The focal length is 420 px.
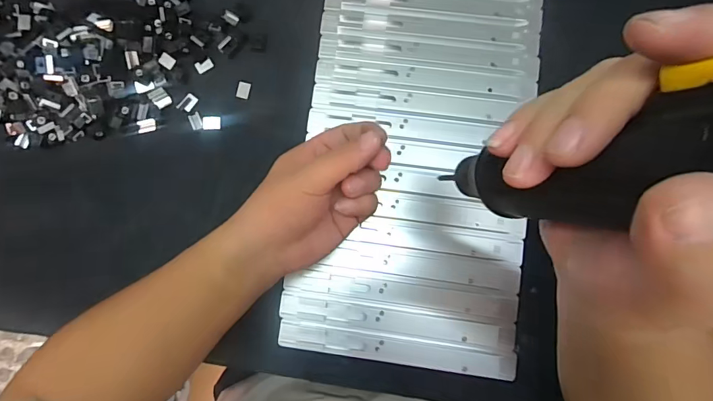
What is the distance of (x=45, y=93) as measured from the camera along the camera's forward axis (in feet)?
1.26

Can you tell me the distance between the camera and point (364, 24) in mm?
421

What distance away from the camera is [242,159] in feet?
1.35

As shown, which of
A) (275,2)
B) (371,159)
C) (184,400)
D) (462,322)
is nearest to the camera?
(371,159)

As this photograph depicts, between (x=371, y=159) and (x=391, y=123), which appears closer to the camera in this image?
(x=371, y=159)

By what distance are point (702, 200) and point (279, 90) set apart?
0.37 metres

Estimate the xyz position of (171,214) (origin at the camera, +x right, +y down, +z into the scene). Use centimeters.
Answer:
(-18.5, 1.4, 40.3)

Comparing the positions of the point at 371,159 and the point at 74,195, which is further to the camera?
the point at 74,195

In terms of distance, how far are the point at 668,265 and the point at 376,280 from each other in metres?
0.29

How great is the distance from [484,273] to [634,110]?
10.77 inches

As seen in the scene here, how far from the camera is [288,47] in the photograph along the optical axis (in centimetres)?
42.1

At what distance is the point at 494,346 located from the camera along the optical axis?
0.39m

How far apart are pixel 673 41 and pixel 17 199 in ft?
1.68

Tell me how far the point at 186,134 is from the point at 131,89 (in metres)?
0.07

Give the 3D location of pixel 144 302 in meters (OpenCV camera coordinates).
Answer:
(-0.170, 0.082, 0.323)

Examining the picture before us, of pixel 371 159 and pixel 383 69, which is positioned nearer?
pixel 371 159

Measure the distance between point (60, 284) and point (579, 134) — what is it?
0.46 meters

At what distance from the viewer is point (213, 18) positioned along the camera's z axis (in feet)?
1.37

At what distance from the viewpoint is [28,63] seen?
1.235ft

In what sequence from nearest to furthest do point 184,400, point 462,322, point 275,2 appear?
point 462,322 → point 275,2 → point 184,400

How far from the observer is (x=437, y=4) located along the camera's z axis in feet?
1.35

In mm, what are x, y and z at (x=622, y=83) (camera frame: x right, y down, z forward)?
(82, -36, 136)

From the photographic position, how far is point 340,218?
1.118ft
